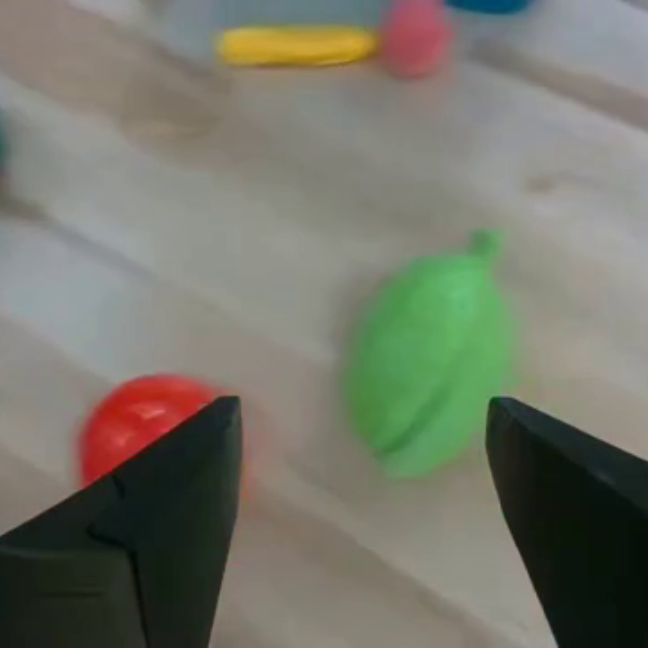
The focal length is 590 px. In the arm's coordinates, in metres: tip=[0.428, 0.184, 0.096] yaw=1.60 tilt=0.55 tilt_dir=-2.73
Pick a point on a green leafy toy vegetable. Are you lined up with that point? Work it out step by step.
Green leafy toy vegetable: pixel (429, 353)
Where the gripper would land: (410, 416)
Gap right in the picture ~ 0.005 m
Gap up in the picture ~ 0.017 m
Picture right, in the arm's axes = (cos(yaw), sin(yaw)) = (cos(1.60), sin(1.60)) = (-0.029, 1.000)
Picture up, in the arm's axes = (-sin(yaw), cos(yaw)) = (-1.000, -0.029)
Move = gap right * picture right + gap up * picture up = 0.005 * (-0.029, 1.000) + 0.017 * (-1.000, -0.029) = (-0.017, 0.005) m
Goal = tip + move = (0.428, 0.184) + (-0.017, 0.005) = (0.411, 0.189) m
Length of the move = sqrt((-0.017)**2 + 0.005**2) = 0.018 m
Lined up (within 0.02 m)? 0.018 < 0.02, so yes
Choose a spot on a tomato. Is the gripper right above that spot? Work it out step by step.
Tomato: pixel (157, 398)
Where the gripper would land: (410, 416)
Gap right in the picture ~ -0.084 m
Gap up in the picture ~ 0.005 m
Picture right, in the arm's axes = (cos(yaw), sin(yaw)) = (cos(1.60), sin(1.60)) = (-0.029, 1.000)
Picture up, in the arm's axes = (-sin(yaw), cos(yaw)) = (-1.000, -0.029)
Move = gap right * picture right + gap up * picture up = -0.084 * (-0.029, 1.000) + 0.005 * (-1.000, -0.029) = (-0.003, -0.084) m
Goal = tip + move = (0.428, 0.184) + (-0.003, -0.084) = (0.425, 0.100) m
Length of the move = sqrt((-0.003)**2 + (-0.084)**2) = 0.084 m
Lined up (within 0.02 m)? 0.084 >= 0.02, so no
